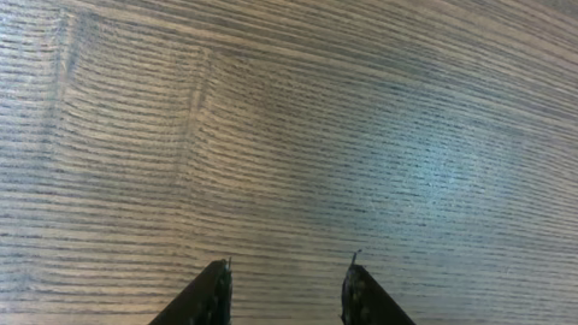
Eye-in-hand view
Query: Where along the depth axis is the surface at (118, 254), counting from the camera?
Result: About 12.1 cm.
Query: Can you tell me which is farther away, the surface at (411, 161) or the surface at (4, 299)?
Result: The surface at (411, 161).
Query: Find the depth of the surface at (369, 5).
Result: About 12.8 cm.
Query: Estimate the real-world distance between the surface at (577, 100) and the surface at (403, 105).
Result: About 9.1 cm.
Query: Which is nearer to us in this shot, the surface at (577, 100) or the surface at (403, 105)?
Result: The surface at (403, 105).
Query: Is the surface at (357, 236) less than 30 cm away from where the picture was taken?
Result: Yes.
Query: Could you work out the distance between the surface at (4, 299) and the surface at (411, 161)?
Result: About 13.9 cm.
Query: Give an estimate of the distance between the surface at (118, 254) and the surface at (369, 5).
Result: About 11.3 cm.
